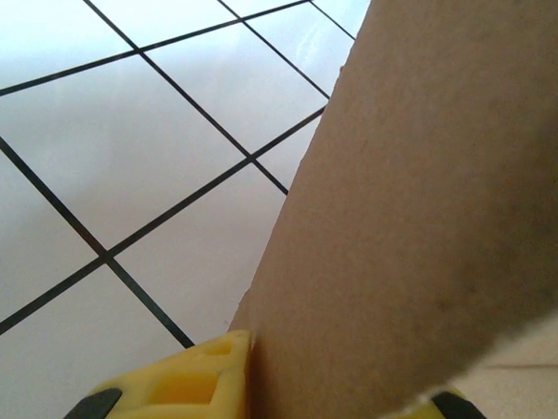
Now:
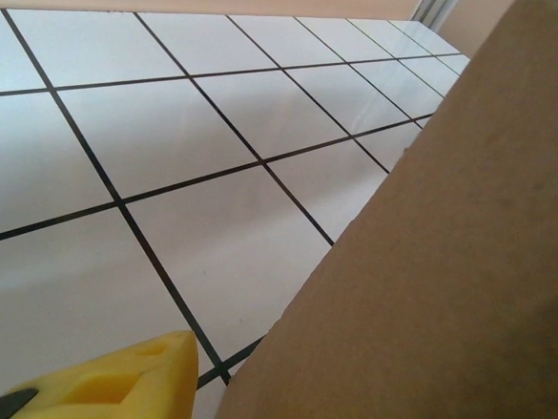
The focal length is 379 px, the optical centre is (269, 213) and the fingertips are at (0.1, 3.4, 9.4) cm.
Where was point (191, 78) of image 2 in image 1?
[141, 53]
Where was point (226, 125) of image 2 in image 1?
[203, 118]
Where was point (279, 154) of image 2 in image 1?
[266, 142]
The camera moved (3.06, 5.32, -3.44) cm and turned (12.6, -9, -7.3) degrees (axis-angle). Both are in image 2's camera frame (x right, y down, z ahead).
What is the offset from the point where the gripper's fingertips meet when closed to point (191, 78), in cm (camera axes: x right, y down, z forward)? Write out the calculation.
Same point in image 1: (141, 53)
Lens distortion: small
Corrected for the turn = (141, 53) rotated by (-12.6, 9, 7.3) degrees = (225, 138)
Parallax in y = 138 − 78 = 60 px
Pixels from centre = 138 − 213 = -75 px
Depth = (focal length × move down − pixels from centre × move ahead) ÷ parallax = (379 × 5.32 − (-75) × (-3.44)) ÷ 60 = (2016.28 − 258) ÷ 60 = 1758.28 ÷ 60 = 29.3 cm
Right of the camera = (x − centre x) × depth ÷ focal length = (191 − 269) × 29.3 ÷ 379 = -6.0 cm
Down from the camera = (y − centre y) × depth ÷ focal length = (78 − 213) × 29.3 ÷ 379 = -10.4 cm
From the fingertips = (right, down, depth) − fingertips = (-6.0, -10.4, 29.3) − (0.1, 3.4, 9.4) = (-6.1, -13.8, 19.9) cm
If I closed now, would that point be between the fingertips? no
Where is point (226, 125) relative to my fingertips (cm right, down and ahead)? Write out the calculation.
Same point in image 1: (203, 118)
Lens distortion: small
Corrected for the turn = (203, 118) rotated by (-12.6, 9, 7.3) degrees = (271, 200)
Parallax in y = 200 − 125 = 75 px
Pixels from centre = 200 − 213 = -13 px
Depth = (focal length × move down − pixels from centre × move ahead) ÷ parallax = (379 × 5.32 − (-13) × (-3.44)) ÷ 75 = (2016.28 − 44.72) ÷ 75 = 1971.56 ÷ 75 = 26.3 cm
Right of the camera = (x − centre x) × depth ÷ focal length = (226 − 269) × 26.3 ÷ 379 = -3.0 cm
Down from the camera = (y − centre y) × depth ÷ focal length = (125 − 213) × 26.3 ÷ 379 = -6.1 cm
From the fingertips = (right, down, depth) − fingertips = (-3.0, -6.1, 26.3) − (0.1, 3.4, 9.4) = (-3.1, -9.5, 16.9) cm
If I closed now, would that point be between the fingertips? no
